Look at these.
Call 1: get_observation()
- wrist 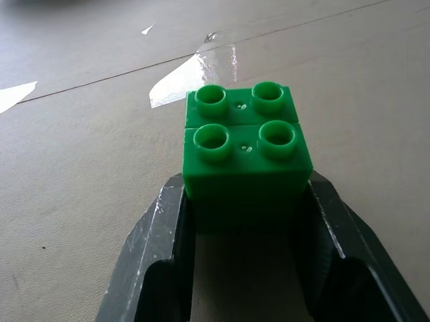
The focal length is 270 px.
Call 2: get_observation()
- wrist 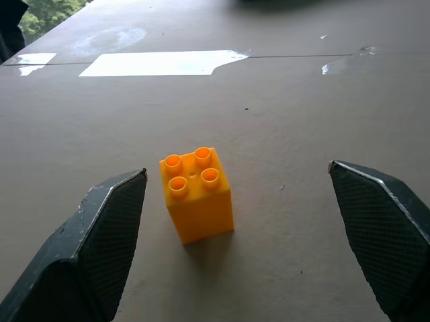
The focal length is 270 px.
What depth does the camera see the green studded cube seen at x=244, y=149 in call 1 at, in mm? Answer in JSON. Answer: {"value_mm": 72}
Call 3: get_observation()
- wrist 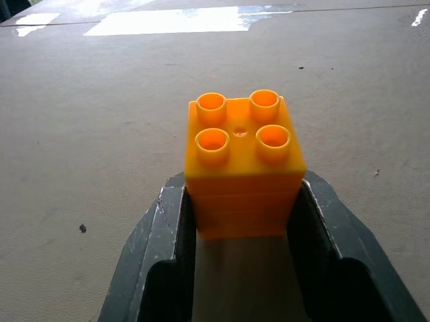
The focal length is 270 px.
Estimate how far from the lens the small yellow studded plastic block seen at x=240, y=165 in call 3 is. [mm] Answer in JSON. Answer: {"value_mm": 72}
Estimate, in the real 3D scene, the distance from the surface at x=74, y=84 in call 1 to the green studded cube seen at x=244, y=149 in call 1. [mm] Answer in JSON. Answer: {"value_mm": 153}
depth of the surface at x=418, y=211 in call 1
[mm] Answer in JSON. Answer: {"value_mm": 90}
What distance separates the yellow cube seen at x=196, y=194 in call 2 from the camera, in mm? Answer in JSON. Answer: {"value_mm": 125}
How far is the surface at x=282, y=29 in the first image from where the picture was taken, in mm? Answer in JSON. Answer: {"value_mm": 188}
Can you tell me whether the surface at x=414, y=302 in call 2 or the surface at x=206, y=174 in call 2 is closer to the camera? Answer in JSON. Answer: {"value": "surface at x=414, y=302 in call 2"}
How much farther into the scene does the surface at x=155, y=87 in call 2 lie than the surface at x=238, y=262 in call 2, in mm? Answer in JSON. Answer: {"value_mm": 157}
